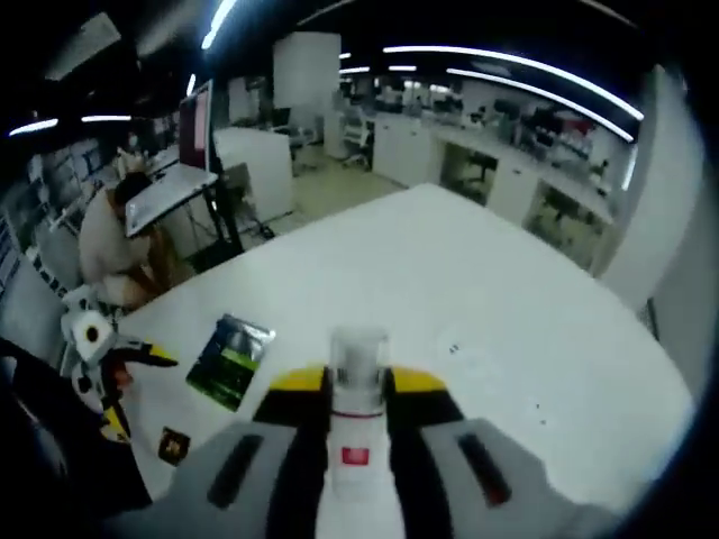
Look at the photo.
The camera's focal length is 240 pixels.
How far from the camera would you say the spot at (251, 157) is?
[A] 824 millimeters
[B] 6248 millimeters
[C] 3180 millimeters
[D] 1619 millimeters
D
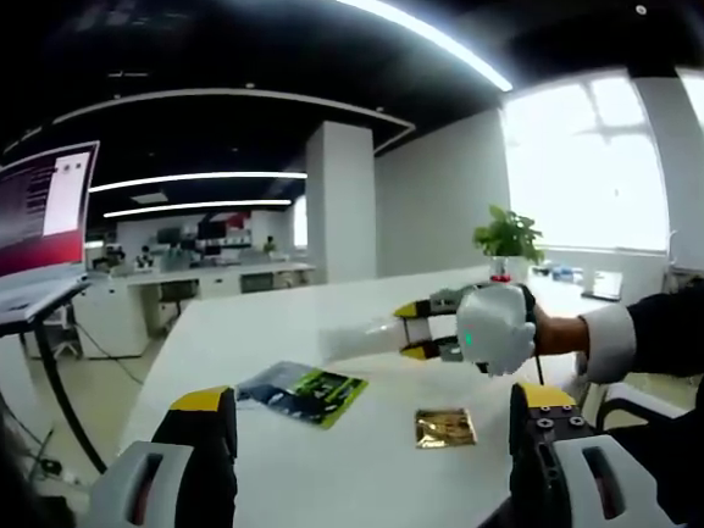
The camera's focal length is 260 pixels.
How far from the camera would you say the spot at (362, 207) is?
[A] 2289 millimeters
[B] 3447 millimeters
B
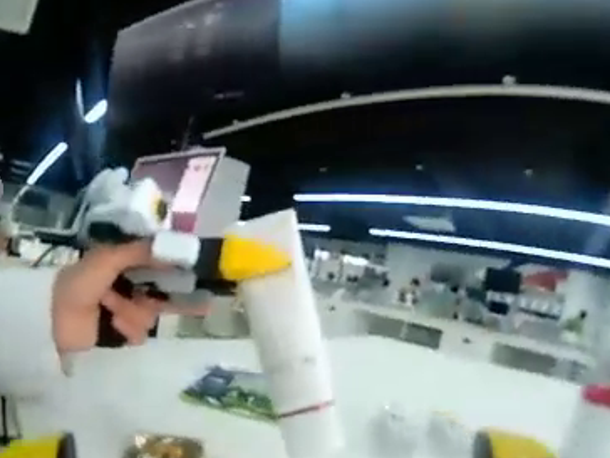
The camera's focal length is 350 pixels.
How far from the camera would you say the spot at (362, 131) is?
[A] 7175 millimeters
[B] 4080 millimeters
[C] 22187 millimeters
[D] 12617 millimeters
B
